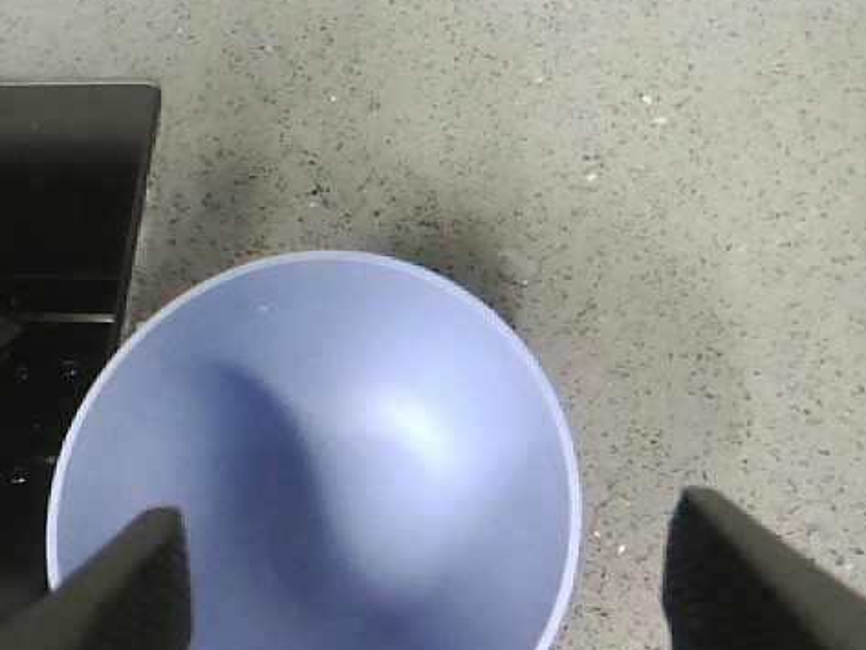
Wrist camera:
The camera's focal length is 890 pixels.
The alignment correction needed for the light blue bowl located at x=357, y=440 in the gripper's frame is 2.4 cm to the left and 7.9 cm down.
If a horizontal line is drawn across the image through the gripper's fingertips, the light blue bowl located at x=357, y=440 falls above it.
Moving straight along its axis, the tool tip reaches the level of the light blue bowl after 18.1 cm.
